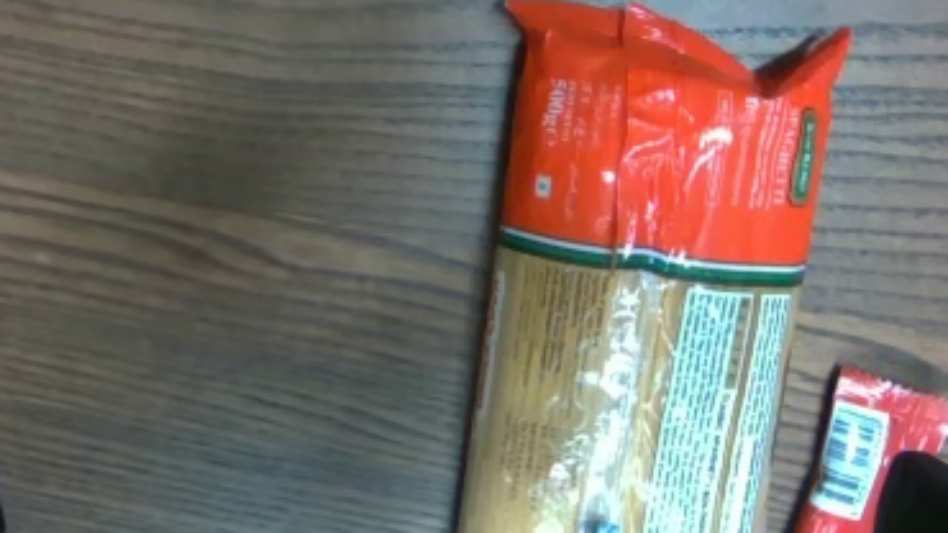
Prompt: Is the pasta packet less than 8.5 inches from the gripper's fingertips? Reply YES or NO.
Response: YES.

